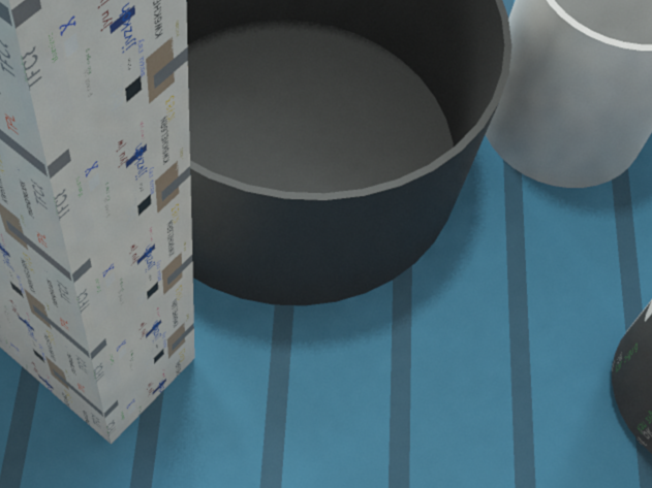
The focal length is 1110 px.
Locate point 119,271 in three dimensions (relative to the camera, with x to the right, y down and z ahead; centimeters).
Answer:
(-6.6, 0.9, 34.9)

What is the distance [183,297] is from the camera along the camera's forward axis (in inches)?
16.34

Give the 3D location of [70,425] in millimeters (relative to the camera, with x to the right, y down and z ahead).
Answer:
(-106, 76, 456)

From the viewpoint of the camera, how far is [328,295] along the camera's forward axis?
488mm

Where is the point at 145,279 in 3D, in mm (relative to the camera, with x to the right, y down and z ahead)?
(-61, 12, 371)

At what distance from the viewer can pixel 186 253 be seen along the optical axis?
38.9 centimetres

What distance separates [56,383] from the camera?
17.45 inches

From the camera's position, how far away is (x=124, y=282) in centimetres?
35.8

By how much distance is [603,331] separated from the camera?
0.502m

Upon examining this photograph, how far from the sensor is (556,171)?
0.528 meters

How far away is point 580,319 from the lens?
1.652ft

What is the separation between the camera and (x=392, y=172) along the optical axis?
52.8 cm
